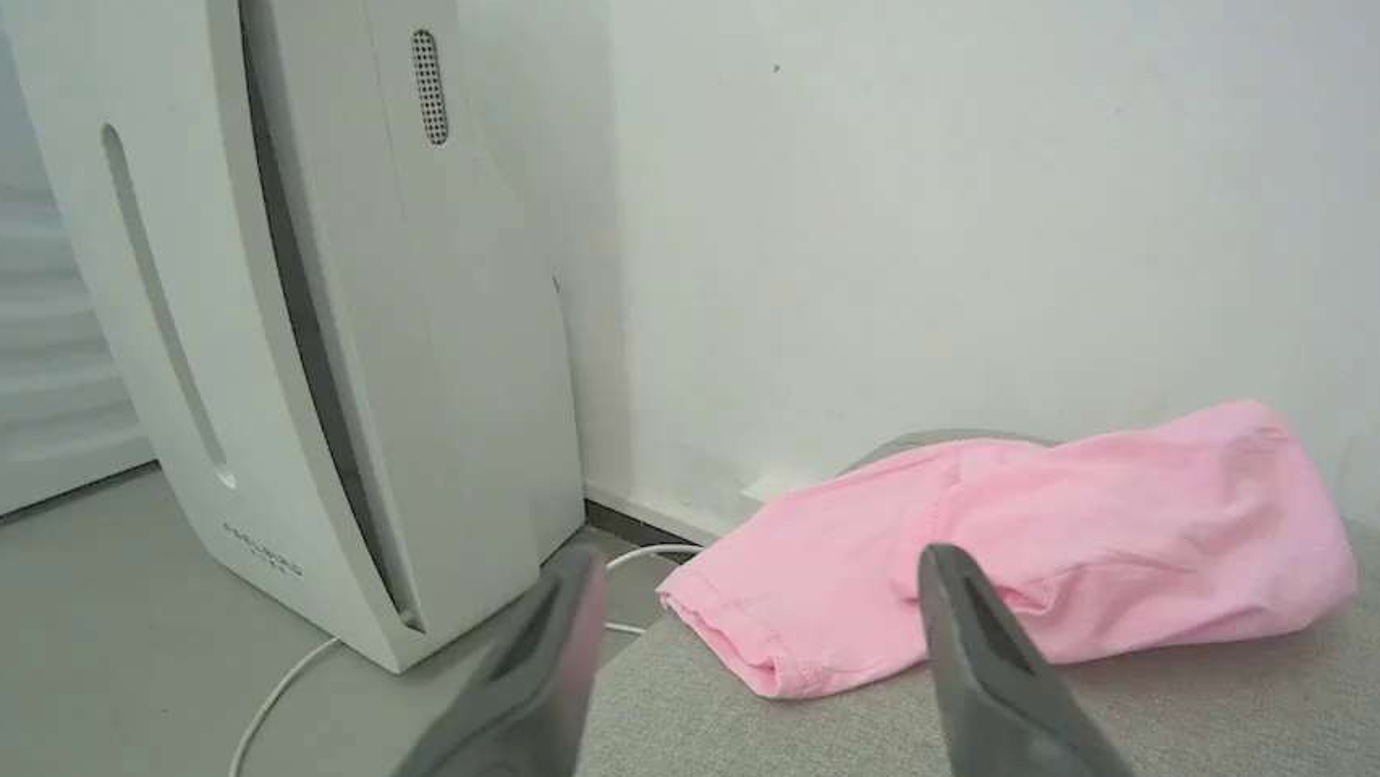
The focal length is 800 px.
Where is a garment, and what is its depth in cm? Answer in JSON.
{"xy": [1152, 536], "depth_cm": 30.1}
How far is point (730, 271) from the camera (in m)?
0.824
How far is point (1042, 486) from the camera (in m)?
0.338
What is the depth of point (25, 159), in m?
0.934
